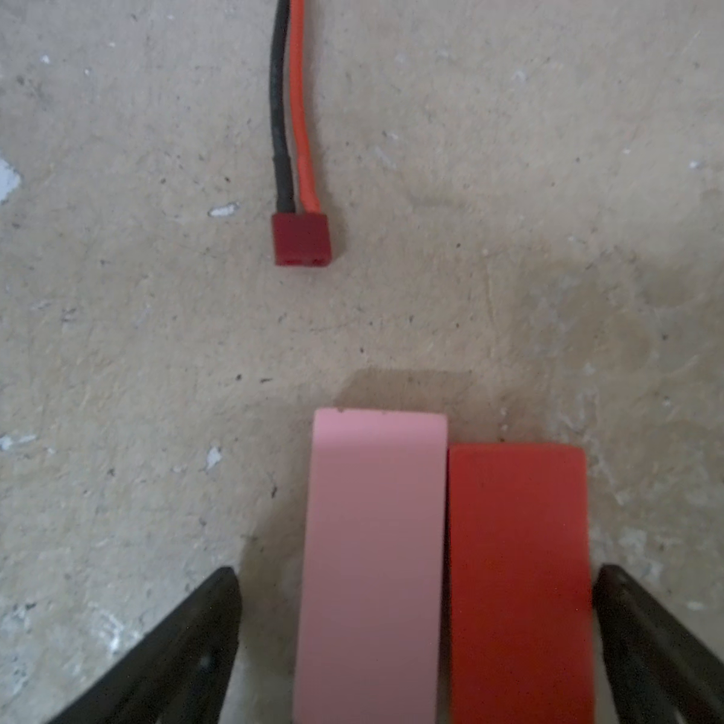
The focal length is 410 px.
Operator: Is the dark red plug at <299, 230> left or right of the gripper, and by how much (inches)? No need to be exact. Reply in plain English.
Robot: Probably 1 inch to the left.
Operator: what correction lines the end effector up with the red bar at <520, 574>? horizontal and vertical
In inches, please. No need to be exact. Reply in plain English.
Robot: 1 inch to the right and 0 inches up, then it's aligned.
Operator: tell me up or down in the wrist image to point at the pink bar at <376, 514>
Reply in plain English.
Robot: Should be up.
